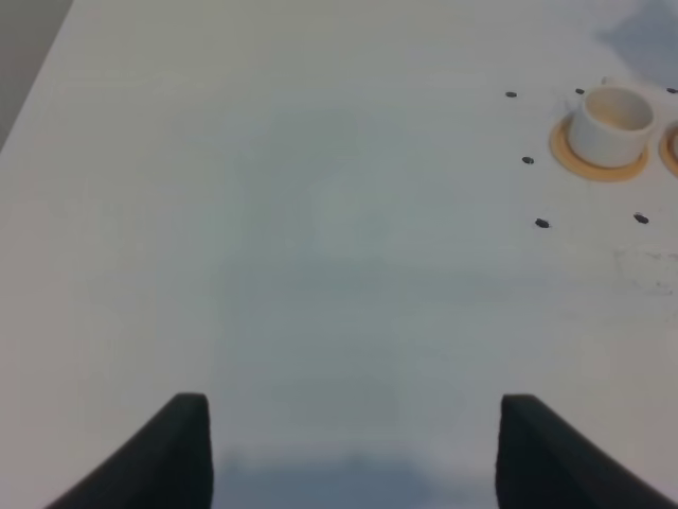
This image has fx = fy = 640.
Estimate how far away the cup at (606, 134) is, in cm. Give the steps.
True size ≈ 5.6 cm
Opposite edges: (592, 163), (629, 89)
Size in the image = sqrt((629 - 592)^2 + (163 - 89)^2) = 83 px
Depth = focal length * true size / size in the image = 640 * 5.6 / 83 = 43.2 cm
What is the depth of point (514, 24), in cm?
54.6
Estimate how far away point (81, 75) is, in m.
0.506
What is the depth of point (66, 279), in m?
0.385
